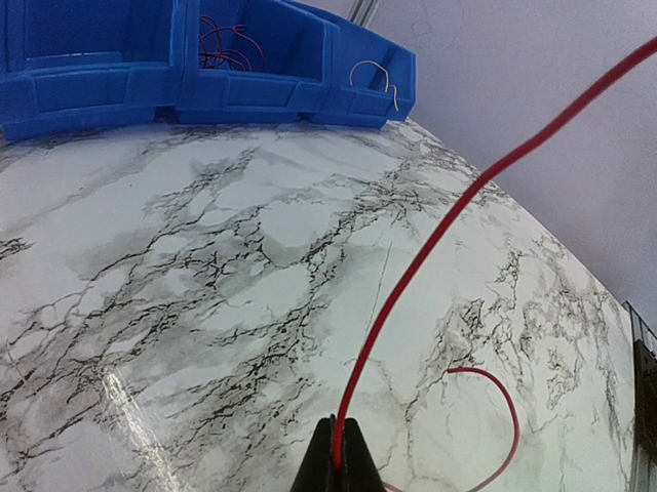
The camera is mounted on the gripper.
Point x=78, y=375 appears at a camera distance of 10.9 cm.
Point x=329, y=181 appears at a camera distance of 28.9 cm.
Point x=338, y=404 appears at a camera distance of 15.1 cm.
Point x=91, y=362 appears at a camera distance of 11.6 cm.
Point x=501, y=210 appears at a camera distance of 41.9 cm.
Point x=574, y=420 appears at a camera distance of 19.7 cm.
